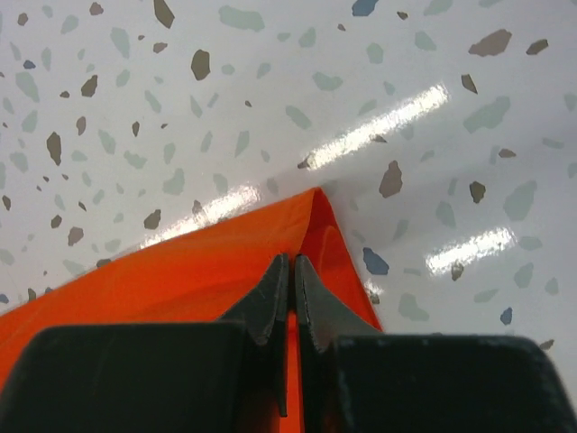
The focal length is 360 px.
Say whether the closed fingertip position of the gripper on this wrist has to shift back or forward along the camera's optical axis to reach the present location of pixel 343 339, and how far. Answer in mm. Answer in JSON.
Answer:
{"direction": "back", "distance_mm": 116}

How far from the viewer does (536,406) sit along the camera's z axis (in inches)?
1.15

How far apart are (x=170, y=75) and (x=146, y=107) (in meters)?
0.029

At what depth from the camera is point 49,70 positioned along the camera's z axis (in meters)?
0.263

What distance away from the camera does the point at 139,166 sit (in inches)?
10.18

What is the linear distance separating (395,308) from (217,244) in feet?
0.400

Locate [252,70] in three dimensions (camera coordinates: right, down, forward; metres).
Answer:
(-0.027, -0.096, 0.225)

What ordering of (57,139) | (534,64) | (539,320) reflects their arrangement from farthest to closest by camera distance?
(57,139) > (539,320) > (534,64)

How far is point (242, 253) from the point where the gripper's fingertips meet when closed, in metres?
0.072

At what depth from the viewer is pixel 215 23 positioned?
22.6cm

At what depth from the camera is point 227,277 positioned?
22.3 centimetres

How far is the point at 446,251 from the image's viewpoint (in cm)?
21.6

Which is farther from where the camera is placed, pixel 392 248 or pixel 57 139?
pixel 57 139

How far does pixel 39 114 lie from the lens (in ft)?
0.893

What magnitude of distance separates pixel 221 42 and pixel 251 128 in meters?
0.058

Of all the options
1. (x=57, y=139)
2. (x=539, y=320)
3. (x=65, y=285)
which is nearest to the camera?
(x=539, y=320)

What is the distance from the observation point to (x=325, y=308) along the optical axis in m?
0.088

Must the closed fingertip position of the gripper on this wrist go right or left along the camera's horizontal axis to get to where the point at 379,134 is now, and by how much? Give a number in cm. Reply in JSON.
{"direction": "right", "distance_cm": 5.2}

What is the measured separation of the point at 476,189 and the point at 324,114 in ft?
0.331

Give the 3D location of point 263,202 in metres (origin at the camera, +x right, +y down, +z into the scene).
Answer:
(-0.022, -0.013, 0.239)

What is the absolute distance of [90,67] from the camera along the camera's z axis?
9.99 inches

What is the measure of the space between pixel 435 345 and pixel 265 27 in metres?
0.230

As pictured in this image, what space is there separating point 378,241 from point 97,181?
0.213 meters

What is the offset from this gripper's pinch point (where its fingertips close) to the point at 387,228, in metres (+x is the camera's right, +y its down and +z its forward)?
(0.059, -0.014, 0.073)

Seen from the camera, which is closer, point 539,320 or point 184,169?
point 539,320

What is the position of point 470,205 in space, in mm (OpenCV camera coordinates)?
(103, -10, 208)

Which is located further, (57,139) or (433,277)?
(57,139)
